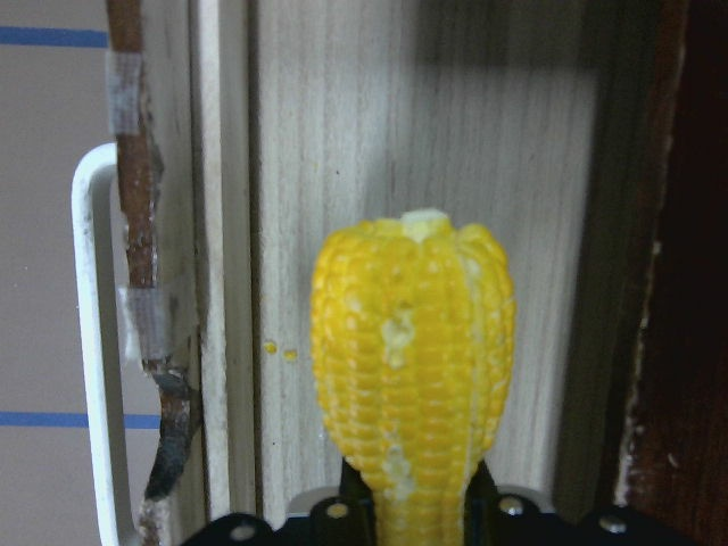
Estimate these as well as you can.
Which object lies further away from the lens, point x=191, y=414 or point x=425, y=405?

Point x=191, y=414.

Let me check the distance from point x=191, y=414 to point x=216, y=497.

Approx. 3.7 centimeters.

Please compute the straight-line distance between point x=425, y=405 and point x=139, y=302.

Approx. 8.5 centimeters.

